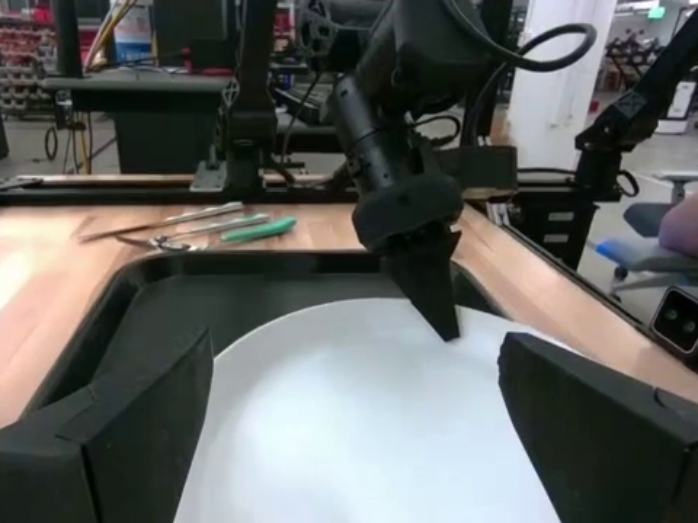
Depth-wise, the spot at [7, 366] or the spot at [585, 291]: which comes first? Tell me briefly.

The spot at [7, 366], it seems.

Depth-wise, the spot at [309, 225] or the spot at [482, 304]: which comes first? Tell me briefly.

The spot at [482, 304], it seems.

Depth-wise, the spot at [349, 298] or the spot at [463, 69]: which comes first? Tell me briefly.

The spot at [463, 69], it seems.

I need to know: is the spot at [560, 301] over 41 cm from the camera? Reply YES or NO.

YES

